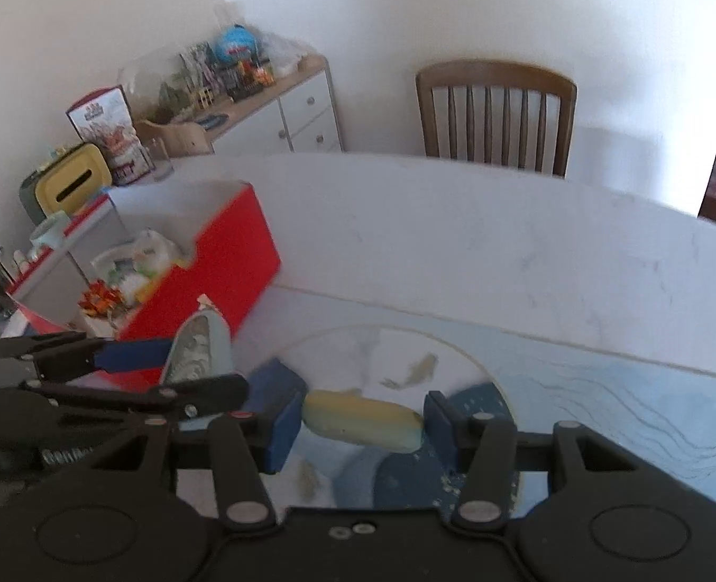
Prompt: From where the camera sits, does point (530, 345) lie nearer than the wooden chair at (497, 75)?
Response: yes

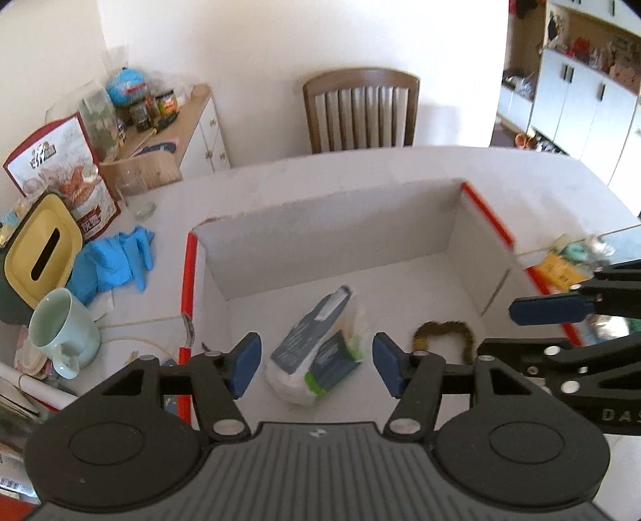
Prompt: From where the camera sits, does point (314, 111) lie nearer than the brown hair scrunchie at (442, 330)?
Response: no

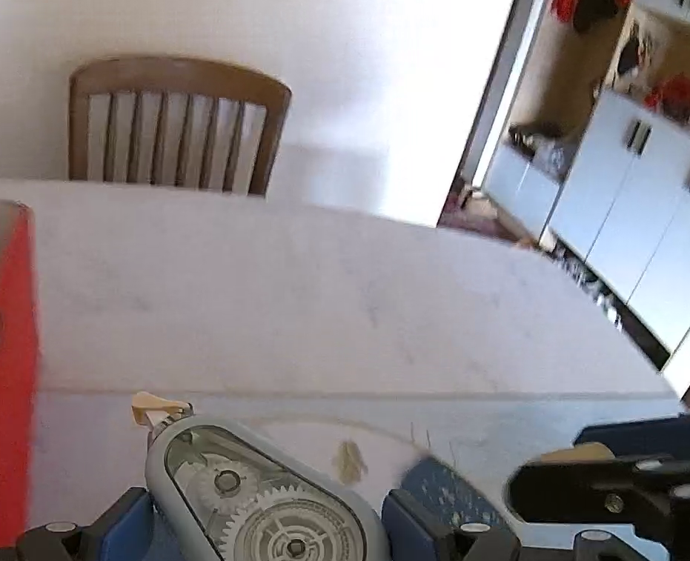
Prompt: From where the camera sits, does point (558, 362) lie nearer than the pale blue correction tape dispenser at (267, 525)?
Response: no

